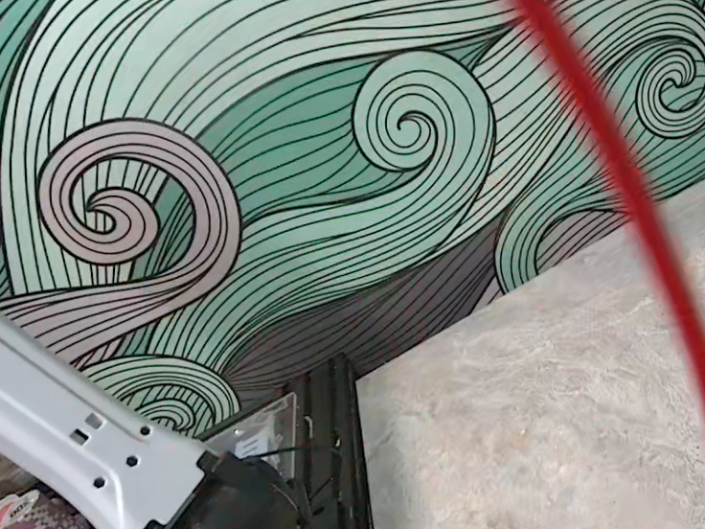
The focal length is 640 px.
Query: How far is point (490, 286) from where the picture was taken?
Result: Roughly 0.76 m.
Query: Tell me how far into the scene point (2, 40) sits, measured from the camera.
Result: Roughly 0.65 m.
Query: Compare the depth of point (364, 478) and point (62, 202); which is closer to the camera?
Result: Point (364, 478).
